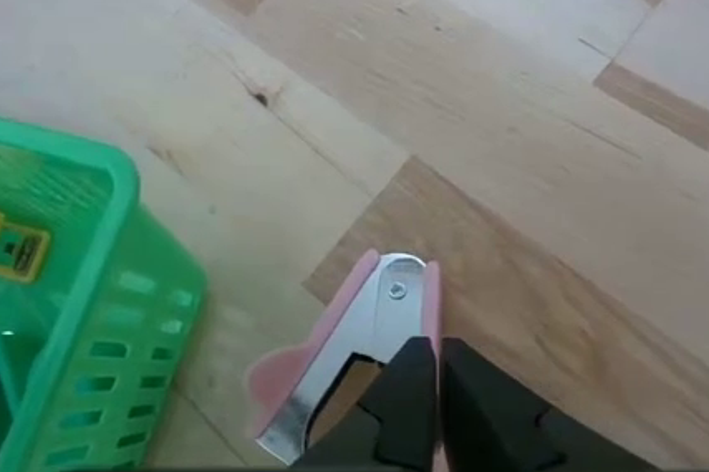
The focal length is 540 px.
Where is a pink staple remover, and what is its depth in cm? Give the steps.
Position in the image: (380, 312)
Edges: (260, 443), (436, 267)
Apparent size = √((436 - 260)² + (443 - 267)²) = 249 px
Real size ≈ 6.0 cm
Depth = focal length × real size / apparent size = 540 × 6.0 / 249 = 13.0 cm
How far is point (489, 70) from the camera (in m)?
0.149
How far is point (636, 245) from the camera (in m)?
0.130
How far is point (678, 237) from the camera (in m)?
0.129
